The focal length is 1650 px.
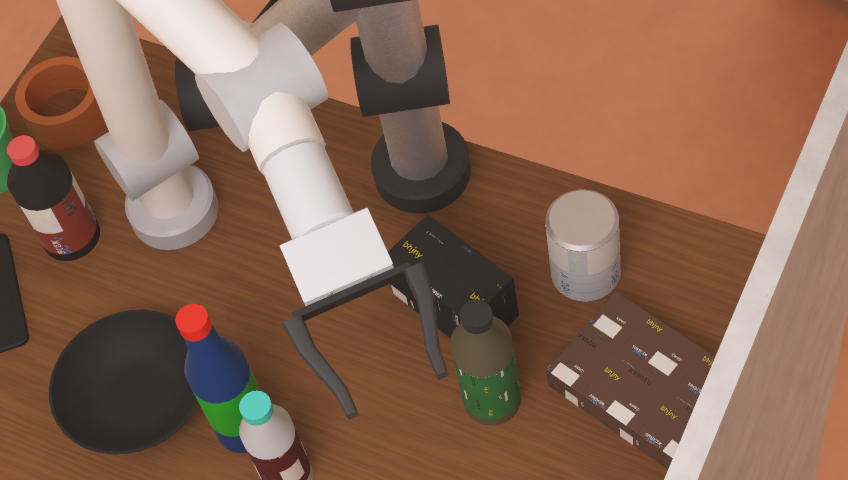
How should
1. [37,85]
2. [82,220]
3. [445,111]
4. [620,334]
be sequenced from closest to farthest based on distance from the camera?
[620,334] < [82,220] < [37,85] < [445,111]

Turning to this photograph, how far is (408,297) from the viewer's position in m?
1.738

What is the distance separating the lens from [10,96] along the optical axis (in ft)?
6.491

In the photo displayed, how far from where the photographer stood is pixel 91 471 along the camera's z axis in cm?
170.0

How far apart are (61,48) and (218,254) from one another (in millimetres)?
378

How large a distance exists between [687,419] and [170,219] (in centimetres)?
60.6

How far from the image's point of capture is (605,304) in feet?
5.542

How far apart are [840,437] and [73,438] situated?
1290mm

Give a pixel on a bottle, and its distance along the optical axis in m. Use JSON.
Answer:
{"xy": [215, 374], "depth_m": 1.560}

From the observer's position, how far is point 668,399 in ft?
5.329

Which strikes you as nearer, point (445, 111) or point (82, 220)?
point (82, 220)

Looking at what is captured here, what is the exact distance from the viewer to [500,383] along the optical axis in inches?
63.05

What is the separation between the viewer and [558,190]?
1.813m

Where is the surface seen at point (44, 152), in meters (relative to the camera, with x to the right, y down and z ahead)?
(-0.401, -0.092, 1.741)

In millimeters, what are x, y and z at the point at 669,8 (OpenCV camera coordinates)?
(443, -418, 2973)

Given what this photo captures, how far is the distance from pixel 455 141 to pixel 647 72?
1155mm

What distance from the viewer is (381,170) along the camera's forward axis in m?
1.813

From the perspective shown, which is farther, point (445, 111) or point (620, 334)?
point (445, 111)

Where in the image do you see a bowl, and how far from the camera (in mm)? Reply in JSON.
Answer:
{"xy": [123, 383], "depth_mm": 1746}
